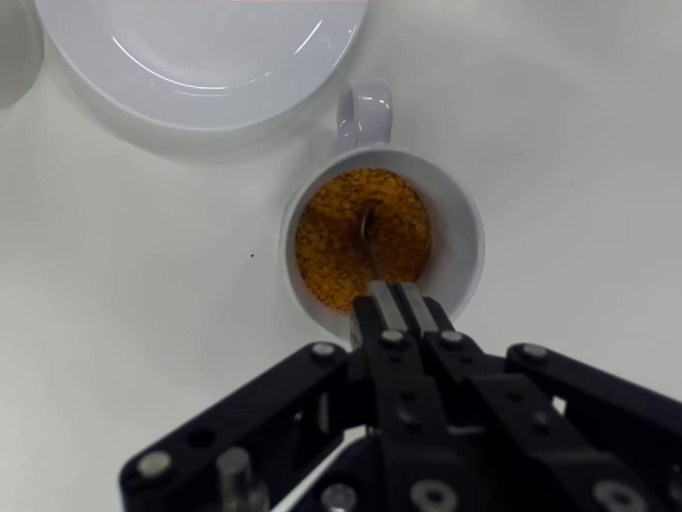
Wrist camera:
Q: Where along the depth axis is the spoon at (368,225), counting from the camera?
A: About 8.8 in
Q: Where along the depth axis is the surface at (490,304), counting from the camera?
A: About 12.8 in
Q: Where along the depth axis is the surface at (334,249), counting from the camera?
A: About 8.8 in
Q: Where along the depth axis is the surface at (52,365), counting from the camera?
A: About 11.5 in
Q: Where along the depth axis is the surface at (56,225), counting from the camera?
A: About 11.1 in
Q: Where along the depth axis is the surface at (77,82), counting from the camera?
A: About 10.8 in
